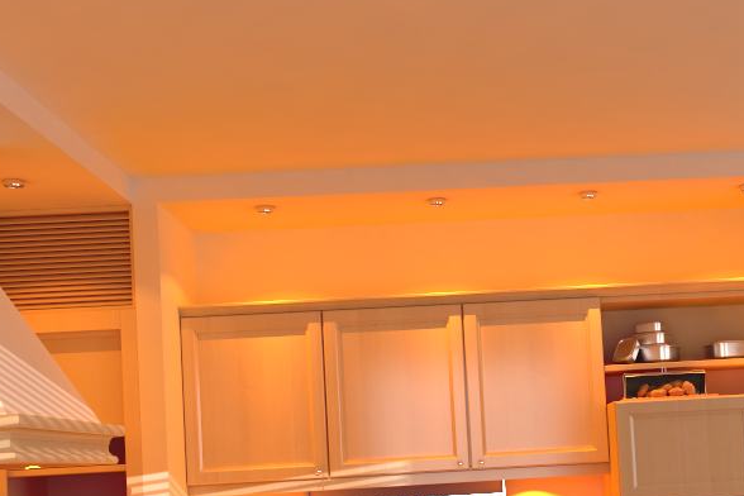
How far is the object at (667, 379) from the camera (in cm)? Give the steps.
Edge pixels: (623, 386), (705, 381)
True size: about 35.1 cm
Size in the image = sqrt((705 - 623)^2 + (386 - 381)^2) = 82 px
Focal length: about 1120 px
Distance from the camera = focal length * true size / size in the image = 1120 * 35.1 / 82 = 479.4 cm
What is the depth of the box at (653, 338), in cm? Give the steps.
Edge pixels: (636, 339), (667, 336)
True size: about 14.0 cm
Size in the image = sqrt((667 - 636)^2 + (339 - 336)^2) = 31 px
Distance from the camera = focal length * true size / size in the image = 1120 * 14.0 / 31 = 505.8 cm
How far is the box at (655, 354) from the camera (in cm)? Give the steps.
Edge pixels: (638, 353), (679, 352)
True size: about 18.5 cm
Size in the image = sqrt((679 - 638)^2 + (353 - 352)^2) = 41 px
Distance from the camera = focal length * true size / size in the image = 1120 * 18.5 / 41 = 505.4 cm
